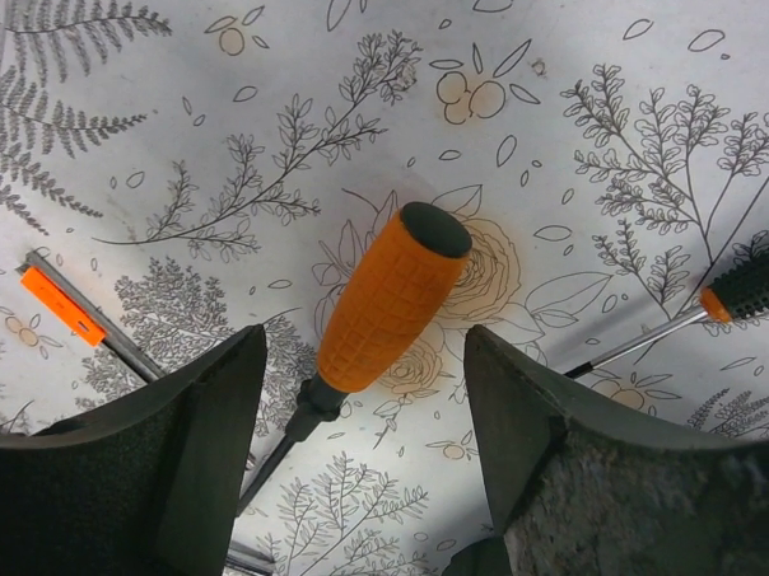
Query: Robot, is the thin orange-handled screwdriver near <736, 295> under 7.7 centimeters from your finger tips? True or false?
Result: False
